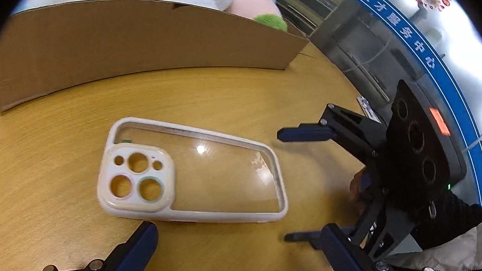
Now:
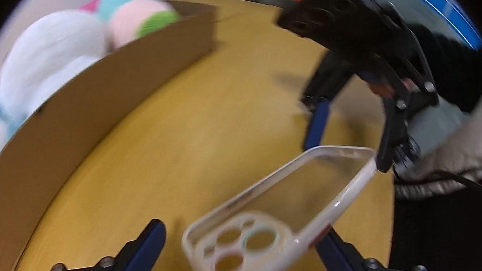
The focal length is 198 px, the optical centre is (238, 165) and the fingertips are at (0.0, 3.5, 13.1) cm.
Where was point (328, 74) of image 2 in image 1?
[358, 132]
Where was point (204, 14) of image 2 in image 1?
[302, 41]
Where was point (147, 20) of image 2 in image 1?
[268, 16]
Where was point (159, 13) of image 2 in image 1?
[277, 17]
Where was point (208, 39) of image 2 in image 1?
[288, 60]
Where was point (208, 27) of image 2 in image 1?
[296, 52]
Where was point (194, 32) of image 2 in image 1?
[286, 48]
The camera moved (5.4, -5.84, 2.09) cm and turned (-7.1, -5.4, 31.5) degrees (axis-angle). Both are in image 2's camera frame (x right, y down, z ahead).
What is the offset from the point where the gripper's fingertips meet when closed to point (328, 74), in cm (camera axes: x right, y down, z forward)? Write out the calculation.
In image 1: (358, 132)
Lens distortion: too large to triangulate
Depth by eye ≈ 17.4 cm
Right of the camera ≈ 9.3 cm
Down from the camera ≈ -9.4 cm
Offset = (right, down, depth) - fingertips = (9.3, -9.4, 17.4) - (0.0, 3.5, 13.1) = (9.3, -12.9, 4.3) cm
Between the fingers? no
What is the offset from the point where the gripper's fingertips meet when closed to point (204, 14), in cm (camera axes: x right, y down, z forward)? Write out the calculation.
In image 1: (302, 41)
Lens distortion: too large to triangulate
Depth by eye ≈ 18.8 cm
Right of the camera ≈ -4.1 cm
Down from the camera ≈ -18.4 cm
Offset = (right, down, depth) - fingertips = (-4.1, -18.4, 18.8) - (0.0, 3.5, 13.1) = (-4.1, -21.9, 5.7) cm
Between the fingers? no
